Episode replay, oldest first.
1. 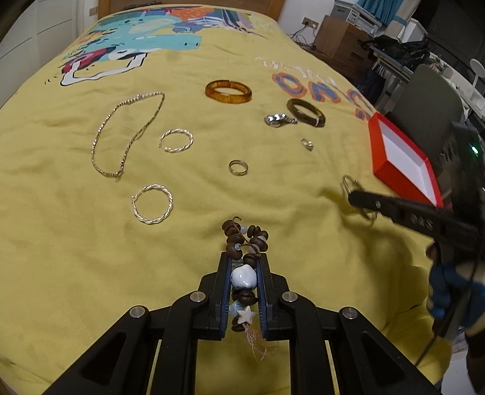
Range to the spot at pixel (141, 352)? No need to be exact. about 5 centimeters
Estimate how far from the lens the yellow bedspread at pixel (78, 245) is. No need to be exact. about 13 centimeters
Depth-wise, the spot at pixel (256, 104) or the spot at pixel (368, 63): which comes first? the spot at pixel (256, 104)
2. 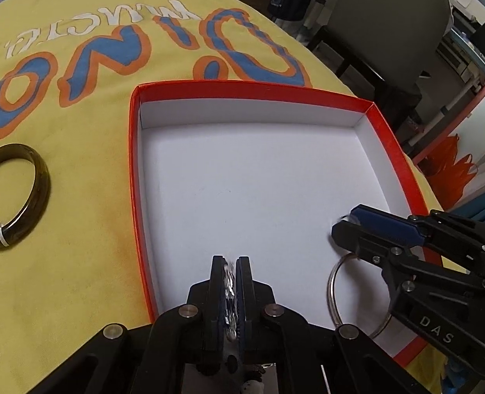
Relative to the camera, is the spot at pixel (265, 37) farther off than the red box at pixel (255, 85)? yes
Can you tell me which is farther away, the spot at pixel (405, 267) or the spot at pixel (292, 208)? the spot at pixel (292, 208)
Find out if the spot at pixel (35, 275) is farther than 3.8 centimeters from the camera yes
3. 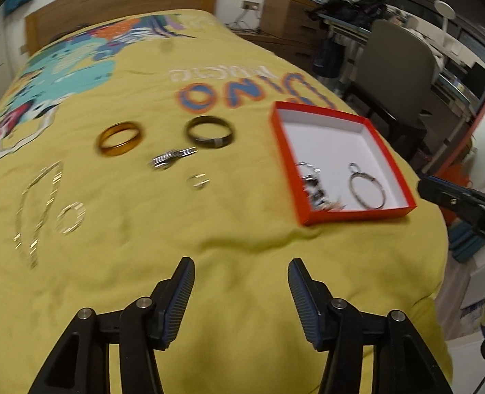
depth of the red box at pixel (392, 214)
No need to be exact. about 25 centimeters
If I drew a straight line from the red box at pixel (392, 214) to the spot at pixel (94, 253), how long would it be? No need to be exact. about 38 centimeters
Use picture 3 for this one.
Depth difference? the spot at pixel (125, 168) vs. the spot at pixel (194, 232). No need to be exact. about 4 centimeters
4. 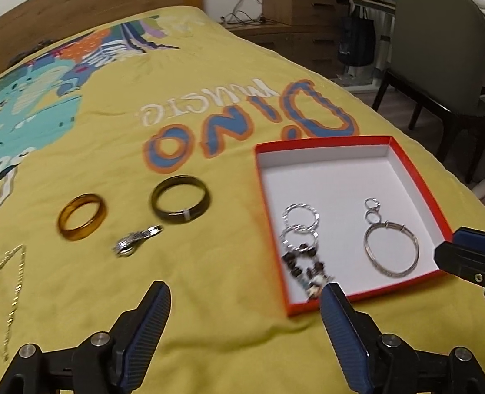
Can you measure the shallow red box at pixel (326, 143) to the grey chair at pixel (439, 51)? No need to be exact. about 76 centimeters
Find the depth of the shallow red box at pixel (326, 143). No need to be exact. about 34 centimeters
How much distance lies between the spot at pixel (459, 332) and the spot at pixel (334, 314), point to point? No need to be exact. about 23 centimeters
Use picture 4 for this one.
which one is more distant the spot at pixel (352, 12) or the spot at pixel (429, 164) the spot at pixel (352, 12)
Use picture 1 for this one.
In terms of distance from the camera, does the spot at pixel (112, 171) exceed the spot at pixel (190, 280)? yes
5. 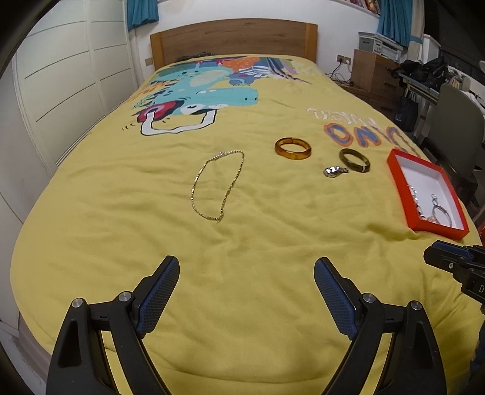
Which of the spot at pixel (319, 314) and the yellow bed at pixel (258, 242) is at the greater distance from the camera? the yellow bed at pixel (258, 242)
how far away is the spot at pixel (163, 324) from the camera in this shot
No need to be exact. about 17 centimeters
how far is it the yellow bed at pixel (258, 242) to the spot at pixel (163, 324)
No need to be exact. about 16 centimeters
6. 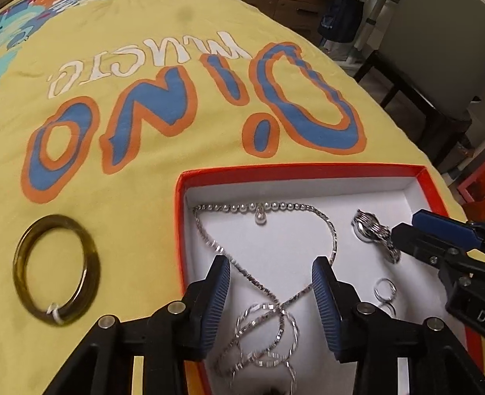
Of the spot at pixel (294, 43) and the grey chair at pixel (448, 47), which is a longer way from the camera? the grey chair at pixel (448, 47)
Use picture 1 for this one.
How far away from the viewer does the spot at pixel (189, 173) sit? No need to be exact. about 19 centimeters
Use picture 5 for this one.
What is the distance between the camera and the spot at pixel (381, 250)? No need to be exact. about 21 centimeters
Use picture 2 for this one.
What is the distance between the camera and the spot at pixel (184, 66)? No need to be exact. about 19 centimeters
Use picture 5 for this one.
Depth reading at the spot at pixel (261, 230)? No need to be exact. about 25 centimeters
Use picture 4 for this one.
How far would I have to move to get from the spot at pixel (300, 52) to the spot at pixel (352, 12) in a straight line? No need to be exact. about 51 centimeters
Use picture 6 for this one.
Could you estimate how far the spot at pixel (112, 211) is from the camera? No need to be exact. about 15 centimeters
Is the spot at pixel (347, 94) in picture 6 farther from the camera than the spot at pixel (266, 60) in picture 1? no
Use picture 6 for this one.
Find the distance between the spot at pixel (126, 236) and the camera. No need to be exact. about 14 centimeters
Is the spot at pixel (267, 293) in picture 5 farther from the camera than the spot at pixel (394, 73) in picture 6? no
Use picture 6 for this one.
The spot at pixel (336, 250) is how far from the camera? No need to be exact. about 16 centimeters
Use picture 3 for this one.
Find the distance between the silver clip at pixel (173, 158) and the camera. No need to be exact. about 26 centimeters
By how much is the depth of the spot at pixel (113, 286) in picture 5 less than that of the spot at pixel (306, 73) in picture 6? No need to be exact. 9 centimeters
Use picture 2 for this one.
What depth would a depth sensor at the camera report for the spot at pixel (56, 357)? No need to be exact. about 7 centimeters
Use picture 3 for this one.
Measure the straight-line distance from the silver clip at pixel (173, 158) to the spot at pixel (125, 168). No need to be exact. about 7 centimeters
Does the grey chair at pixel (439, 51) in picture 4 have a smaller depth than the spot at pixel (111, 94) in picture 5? yes
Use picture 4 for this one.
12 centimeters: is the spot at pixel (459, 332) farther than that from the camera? yes
